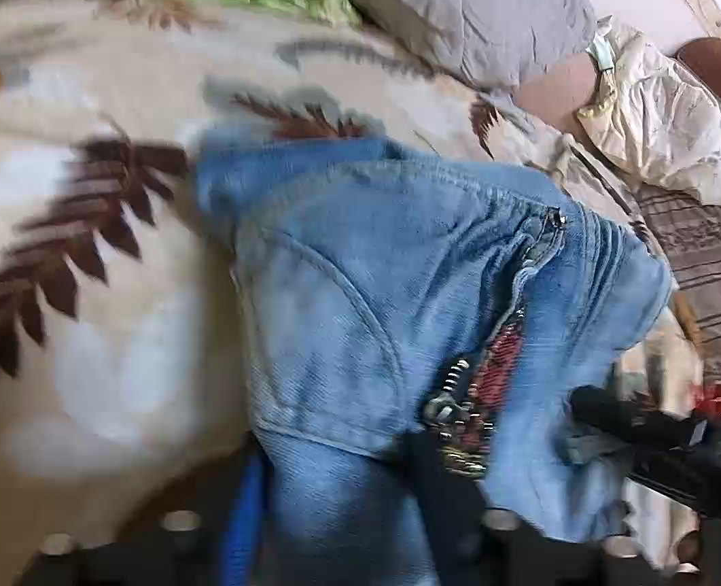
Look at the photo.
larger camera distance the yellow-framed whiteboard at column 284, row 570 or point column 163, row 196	can't see any yellow-framed whiteboard
